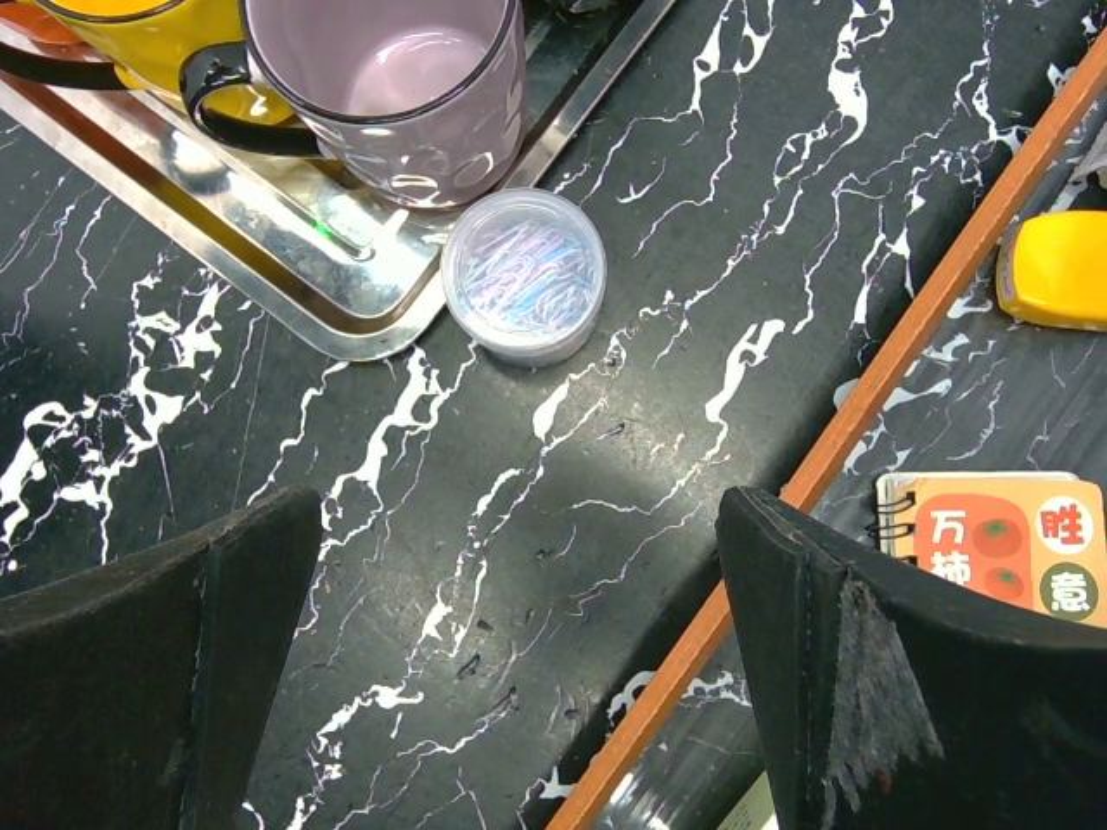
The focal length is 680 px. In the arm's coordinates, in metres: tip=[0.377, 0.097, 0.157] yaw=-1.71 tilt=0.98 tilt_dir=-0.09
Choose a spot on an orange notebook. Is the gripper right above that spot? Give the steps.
Orange notebook: at (1016, 536)
Spot straight below the gripper: (552, 493)
Offset right in the picture ≈ 0.181 m
Offset up in the picture ≈ -0.018 m
Picture right, in the arm's axes = (cos(yaw), sin(yaw)) = (cos(-1.71), sin(-1.71)) = (-0.139, -0.990)
Picture up, in the arm's axes = (-sin(yaw), cos(yaw)) = (0.990, -0.139)
Move = offset right · picture right + offset up · picture up = 0.181 · (-0.139, -0.990) + (-0.018) · (0.990, -0.139) = (-0.043, -0.177) m
Target = tip + move = (0.377, 0.097) + (-0.043, -0.177) = (0.334, -0.080) m
Distance to move = √((-0.043)² + (-0.177)²) = 0.182 m
Lined up (within 0.02 m)? 0.182 ≥ 0.02, so no
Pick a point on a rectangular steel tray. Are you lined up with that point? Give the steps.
Rectangular steel tray: at (336, 260)
Spot straight below the gripper: (552, 493)
Offset right in the picture ≈ -0.095 m
Offset up in the picture ≈ 0.103 m
Picture right, in the arm's axes = (cos(yaw), sin(yaw)) = (cos(-1.71), sin(-1.71)) = (-0.139, -0.990)
Picture up, in the arm's axes = (-sin(yaw), cos(yaw)) = (0.990, -0.139)
Move = offset right · picture right + offset up · picture up = -0.095 · (-0.139, -0.990) + 0.103 · (0.990, -0.139) = (0.115, 0.080) m
Target = tip + move = (0.377, 0.097) + (0.115, 0.080) = (0.492, 0.177) m
Distance to move = √(0.115² + 0.080²) = 0.140 m
Lined up (within 0.02 m)? 0.140 ≥ 0.02, so no
